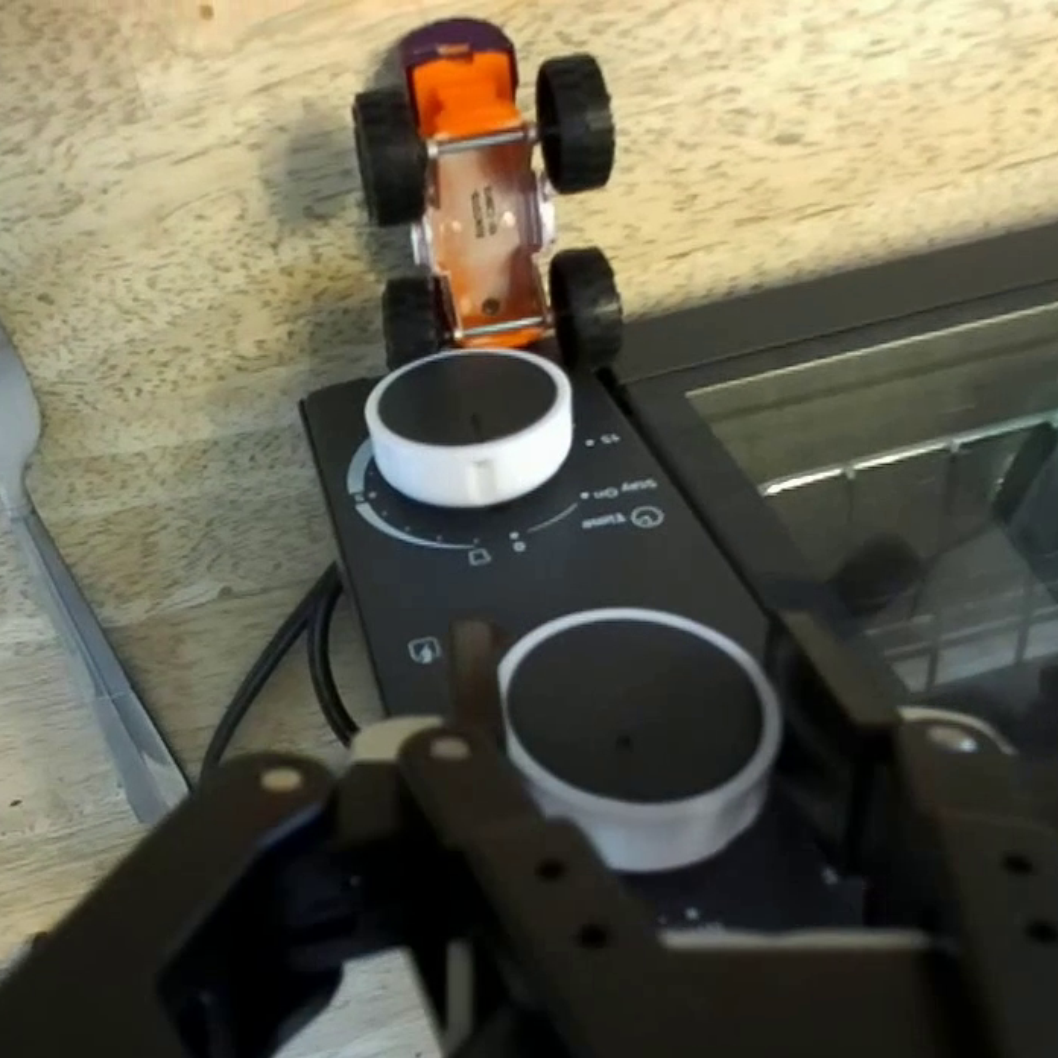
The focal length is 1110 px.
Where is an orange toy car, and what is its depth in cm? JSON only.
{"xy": [455, 184], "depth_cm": 24.6}
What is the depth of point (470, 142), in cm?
23.6
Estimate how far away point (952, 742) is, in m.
0.13
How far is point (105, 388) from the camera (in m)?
0.28
